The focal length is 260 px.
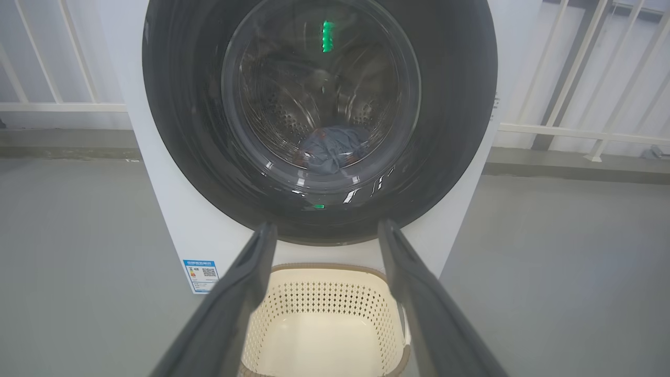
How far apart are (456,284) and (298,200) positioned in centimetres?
51.5

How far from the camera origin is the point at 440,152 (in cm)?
39.5

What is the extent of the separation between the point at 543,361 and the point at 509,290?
189mm

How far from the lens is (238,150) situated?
0.428 metres

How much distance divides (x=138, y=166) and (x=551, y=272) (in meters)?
1.570

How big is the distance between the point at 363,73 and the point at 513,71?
9.12 inches

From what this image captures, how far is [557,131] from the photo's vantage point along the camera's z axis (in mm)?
1354

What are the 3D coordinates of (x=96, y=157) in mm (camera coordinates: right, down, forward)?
(-1082, -117, 1111)

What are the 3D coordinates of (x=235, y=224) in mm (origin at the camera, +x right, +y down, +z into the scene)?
(-194, 80, 495)

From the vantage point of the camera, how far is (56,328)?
50.4 centimetres

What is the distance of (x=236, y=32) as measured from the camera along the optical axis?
0.348 m

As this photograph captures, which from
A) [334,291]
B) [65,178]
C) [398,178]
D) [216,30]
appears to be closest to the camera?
[216,30]

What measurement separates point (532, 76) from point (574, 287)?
3.425 feet

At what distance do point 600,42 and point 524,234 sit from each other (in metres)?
1.032

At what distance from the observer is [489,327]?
0.574m

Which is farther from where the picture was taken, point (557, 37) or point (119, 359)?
point (557, 37)

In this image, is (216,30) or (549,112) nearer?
(216,30)

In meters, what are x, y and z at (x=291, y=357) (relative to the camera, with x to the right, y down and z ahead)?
(-0.087, 0.351, 0.506)

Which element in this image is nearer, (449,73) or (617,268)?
(449,73)

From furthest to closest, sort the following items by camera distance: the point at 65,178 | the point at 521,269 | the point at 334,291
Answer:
the point at 65,178 > the point at 521,269 > the point at 334,291

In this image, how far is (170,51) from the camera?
0.319 m

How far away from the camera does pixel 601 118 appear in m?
1.294

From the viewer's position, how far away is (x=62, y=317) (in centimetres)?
52.4
